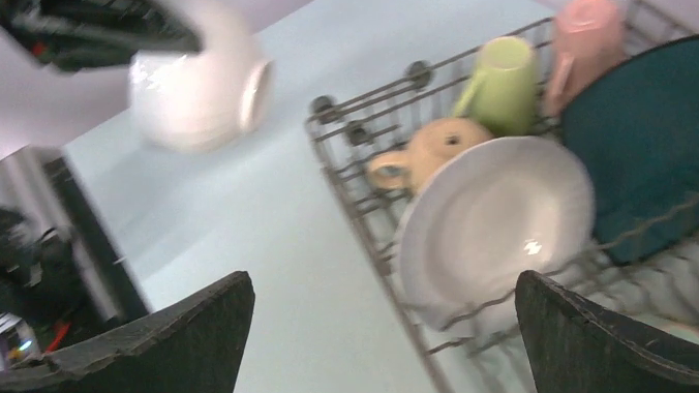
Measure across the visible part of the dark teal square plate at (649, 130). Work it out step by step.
Physical size: about 17.8 cm
Edge pixels: (626, 60), (685, 234)
Size in the image = sqrt((685 - 626)^2 + (234 - 60)^2) = 184 px
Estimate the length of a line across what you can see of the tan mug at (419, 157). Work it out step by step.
Physical size: about 12.3 cm
Edge pixels: (379, 187), (471, 120)
Size in the image = sqrt((471 - 379)^2 + (187 - 120)^2) = 114 px
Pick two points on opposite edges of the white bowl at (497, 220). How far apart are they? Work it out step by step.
Physical size: about 17.1 cm
Edge pixels: (397, 269), (585, 171)
Size in the image = sqrt((585 - 397)^2 + (269 - 171)^2) = 212 px
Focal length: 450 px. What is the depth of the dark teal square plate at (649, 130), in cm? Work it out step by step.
Depth = focal length * physical size / size in the image = 450 * 17.8 / 184 = 43.5 cm
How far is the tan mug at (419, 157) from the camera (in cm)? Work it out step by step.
Depth = focal length * physical size / size in the image = 450 * 12.3 / 114 = 48.6 cm
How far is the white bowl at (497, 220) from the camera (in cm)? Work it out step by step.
Depth = focal length * physical size / size in the image = 450 * 17.1 / 212 = 36.3 cm
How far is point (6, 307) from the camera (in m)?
0.43
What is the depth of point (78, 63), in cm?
26.7
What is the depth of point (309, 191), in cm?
55.1
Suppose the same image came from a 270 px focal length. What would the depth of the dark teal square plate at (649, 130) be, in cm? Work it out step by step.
Depth = focal length * physical size / size in the image = 270 * 17.8 / 184 = 26.1 cm
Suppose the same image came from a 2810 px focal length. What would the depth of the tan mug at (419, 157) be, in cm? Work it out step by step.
Depth = focal length * physical size / size in the image = 2810 * 12.3 / 114 = 303.2 cm
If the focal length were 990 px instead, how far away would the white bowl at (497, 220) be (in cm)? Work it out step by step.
Depth = focal length * physical size / size in the image = 990 * 17.1 / 212 = 79.9 cm
